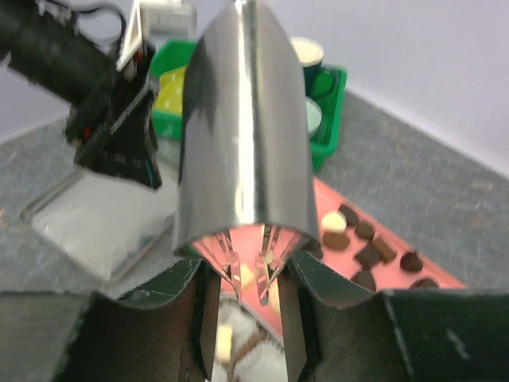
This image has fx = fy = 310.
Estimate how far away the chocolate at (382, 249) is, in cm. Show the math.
Real size ≈ 3.4 cm
Endpoints: (373, 240), (392, 260)
Apparent size = √((392 - 373)² + (260 - 240)²) = 28 px
Depth = focal length · real size / apparent size = 310 · 3.4 / 28 = 37.6 cm
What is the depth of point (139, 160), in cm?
29.0
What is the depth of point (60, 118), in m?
0.563
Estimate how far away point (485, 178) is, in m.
0.521
